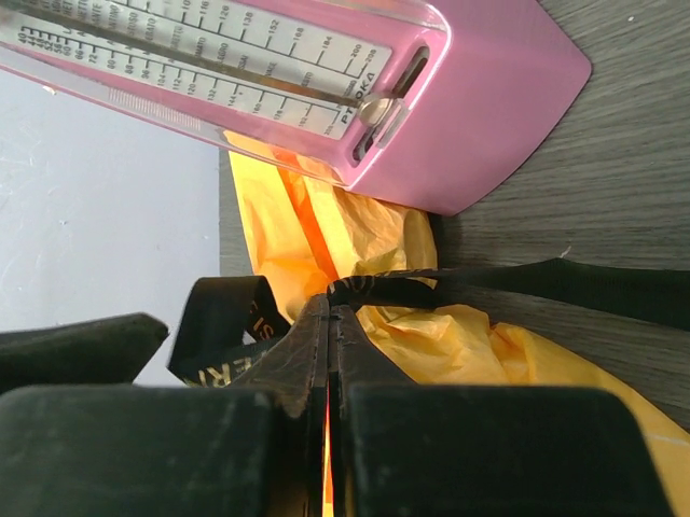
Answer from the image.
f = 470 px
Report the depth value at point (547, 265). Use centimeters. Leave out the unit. 19.4
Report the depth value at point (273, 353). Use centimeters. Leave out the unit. 9.9
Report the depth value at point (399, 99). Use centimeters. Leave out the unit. 17.0
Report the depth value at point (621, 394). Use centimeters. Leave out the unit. 16.0
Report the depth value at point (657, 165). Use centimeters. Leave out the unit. 16.0
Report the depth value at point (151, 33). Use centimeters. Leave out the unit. 13.9
